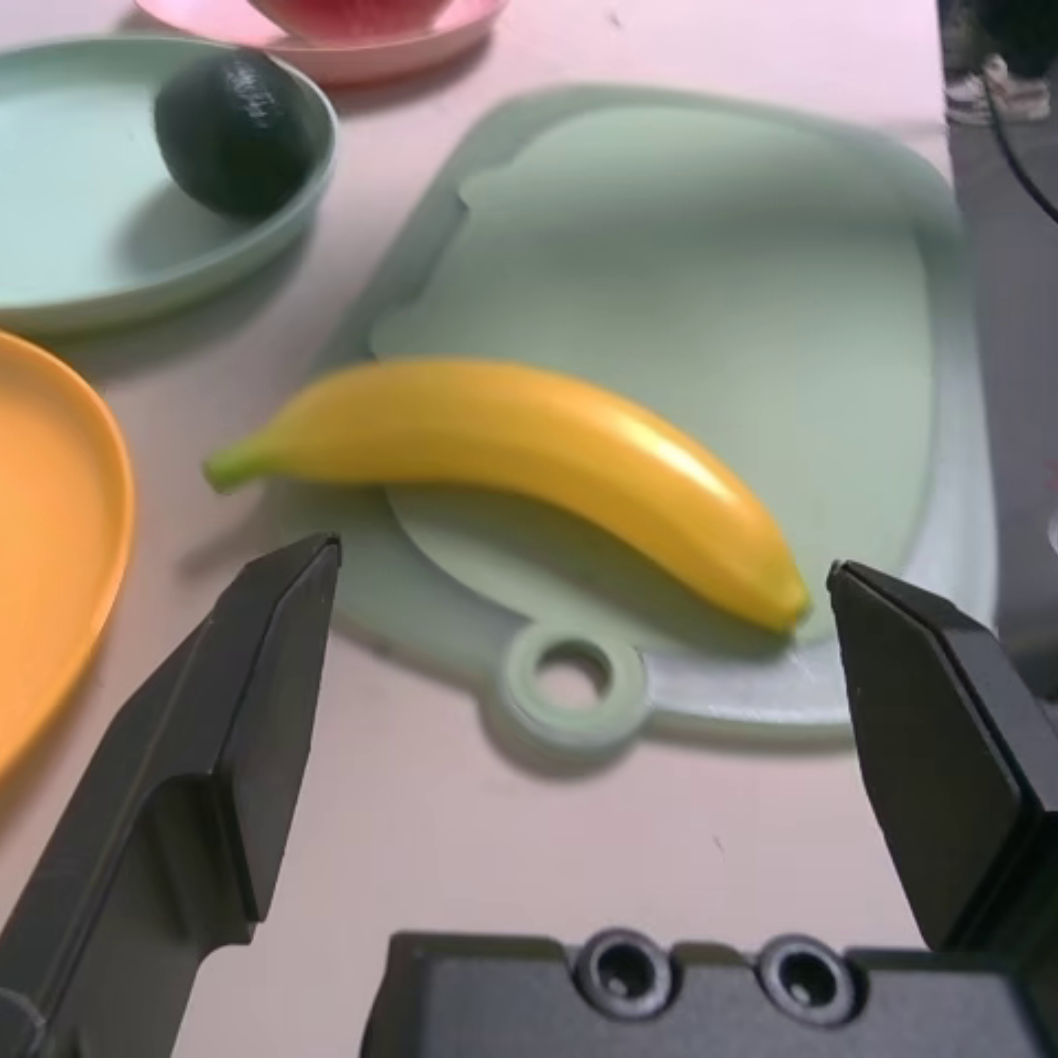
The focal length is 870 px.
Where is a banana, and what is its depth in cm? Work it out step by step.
Location: (536, 452)
Edge pixels: (285, 404), (784, 536)
Apparent span = sqrt((784 - 285)**2 + (536 - 404)**2) = 516 px
True span ~ 12.9 cm
Depth = focal length * true span / apparent span = 870 * 12.9 / 516 = 21.8 cm
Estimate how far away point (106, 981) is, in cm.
6.7
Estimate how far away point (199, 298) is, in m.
0.287
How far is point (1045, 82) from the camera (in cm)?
205.5
